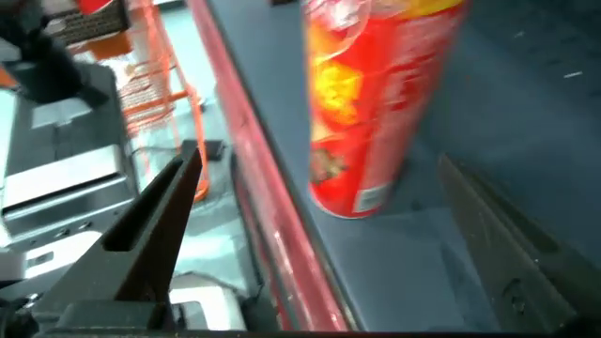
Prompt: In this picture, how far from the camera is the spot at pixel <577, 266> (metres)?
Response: 0.071 m.

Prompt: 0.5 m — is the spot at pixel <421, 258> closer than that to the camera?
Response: Yes.

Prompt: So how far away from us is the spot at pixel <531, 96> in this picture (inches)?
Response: 12.2 in.

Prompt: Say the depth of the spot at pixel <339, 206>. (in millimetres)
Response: 235 mm.

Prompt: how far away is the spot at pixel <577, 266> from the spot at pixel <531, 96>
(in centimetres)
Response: 31.0 cm.

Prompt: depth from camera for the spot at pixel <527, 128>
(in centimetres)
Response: 29.2 cm.

